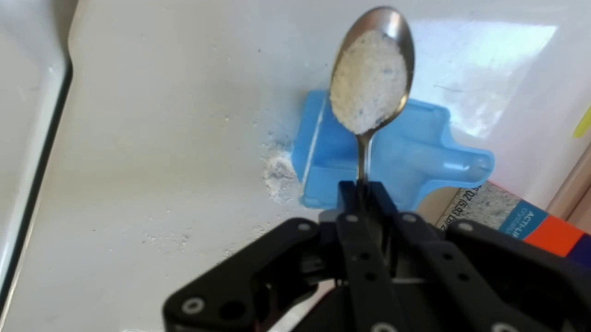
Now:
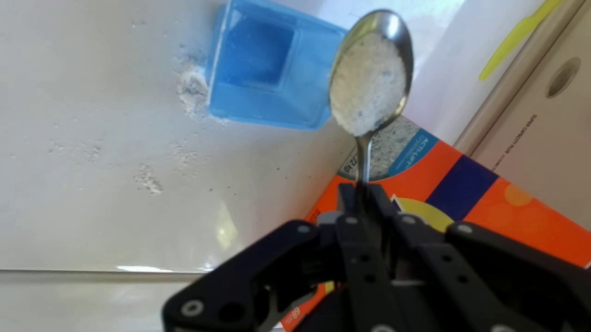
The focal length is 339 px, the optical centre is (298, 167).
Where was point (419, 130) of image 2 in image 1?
[519, 202]
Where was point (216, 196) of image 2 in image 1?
hidden
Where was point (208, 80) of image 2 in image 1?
[295, 165]
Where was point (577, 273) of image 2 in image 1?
on the gripper
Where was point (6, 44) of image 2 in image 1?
[115, 146]
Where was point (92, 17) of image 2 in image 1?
[191, 115]
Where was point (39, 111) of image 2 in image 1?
[136, 205]
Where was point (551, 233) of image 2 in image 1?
out of view
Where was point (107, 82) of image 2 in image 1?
[200, 173]
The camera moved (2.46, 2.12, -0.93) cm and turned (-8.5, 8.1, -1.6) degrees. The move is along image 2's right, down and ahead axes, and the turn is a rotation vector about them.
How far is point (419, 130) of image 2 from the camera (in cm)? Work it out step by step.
Same point in image 1: (519, 202)
Lens distortion: small
Without the rotation = (519, 202) rotated by (8.5, -8.1, 1.6) degrees = (455, 156)
Disparity in x = 455 - 419 = 36 px
Pixels from centre = 455 - 298 = 157 px
Depth = (focal length · move right - pixels from centre · move ahead) / disparity = (339 · 2.46 - 157 · (-0.93)) / 36 = (833.94 - (-146.01)) / 36 = 979.95 / 36 = 27.2 cm
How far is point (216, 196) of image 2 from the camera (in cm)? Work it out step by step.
Same point in image 1: hidden, so can't triangulate
Depth ≈ 26.9 cm
